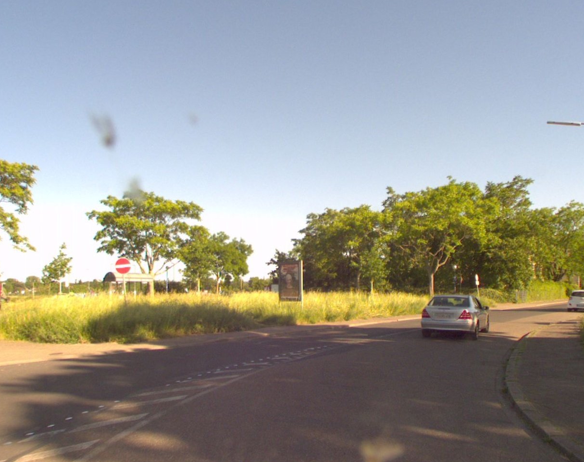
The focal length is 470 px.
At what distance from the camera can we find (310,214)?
58.1m

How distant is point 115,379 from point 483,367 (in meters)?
7.37

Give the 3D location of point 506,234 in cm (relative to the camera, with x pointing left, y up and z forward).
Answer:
(-2188, -55, 4974)

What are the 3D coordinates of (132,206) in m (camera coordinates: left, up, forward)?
(15.12, 2.23, 43.71)

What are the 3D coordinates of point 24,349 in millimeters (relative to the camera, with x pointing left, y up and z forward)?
(7633, -3293, 12498)

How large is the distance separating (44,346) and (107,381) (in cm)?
733

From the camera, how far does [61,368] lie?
900 centimetres

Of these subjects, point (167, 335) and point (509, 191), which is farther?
point (509, 191)

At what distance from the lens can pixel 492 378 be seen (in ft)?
28.4

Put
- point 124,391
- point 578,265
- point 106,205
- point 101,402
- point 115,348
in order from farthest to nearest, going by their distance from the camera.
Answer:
point 578,265 → point 106,205 → point 115,348 → point 124,391 → point 101,402

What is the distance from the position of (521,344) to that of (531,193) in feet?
144

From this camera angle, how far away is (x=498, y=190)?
49.5 metres

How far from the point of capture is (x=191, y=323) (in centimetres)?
1647

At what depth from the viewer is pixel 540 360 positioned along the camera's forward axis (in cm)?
997

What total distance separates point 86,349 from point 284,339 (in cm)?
623

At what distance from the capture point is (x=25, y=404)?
5845mm

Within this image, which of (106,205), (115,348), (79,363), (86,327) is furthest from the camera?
(106,205)

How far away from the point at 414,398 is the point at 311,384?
5.41 feet

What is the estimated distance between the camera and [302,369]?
897 cm

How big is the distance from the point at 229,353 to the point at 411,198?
152 ft

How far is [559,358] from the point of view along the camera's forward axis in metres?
10.4

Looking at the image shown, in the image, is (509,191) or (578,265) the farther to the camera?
(578,265)

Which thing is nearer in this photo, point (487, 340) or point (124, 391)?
point (124, 391)
